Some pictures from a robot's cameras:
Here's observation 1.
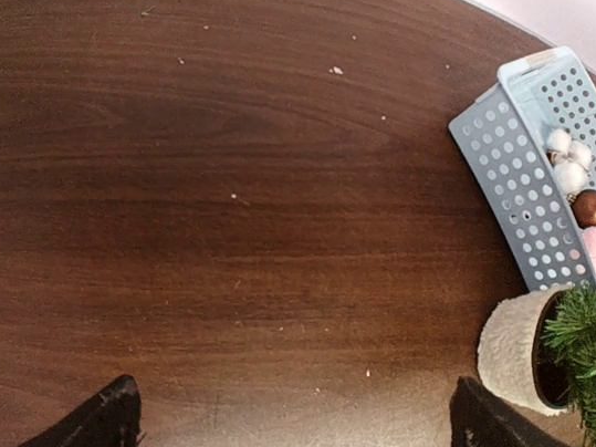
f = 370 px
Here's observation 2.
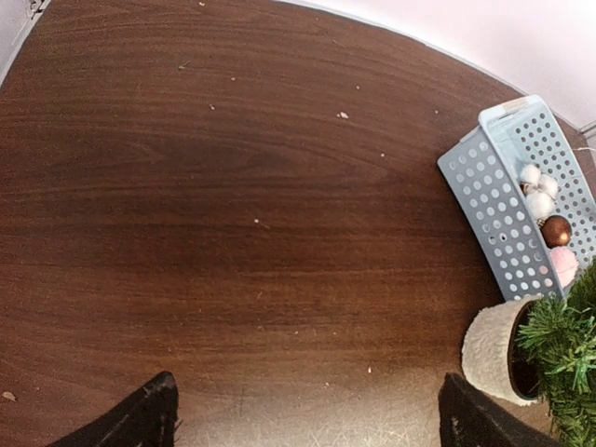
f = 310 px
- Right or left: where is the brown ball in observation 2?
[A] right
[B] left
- A
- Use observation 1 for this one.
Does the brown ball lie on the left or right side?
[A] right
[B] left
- A
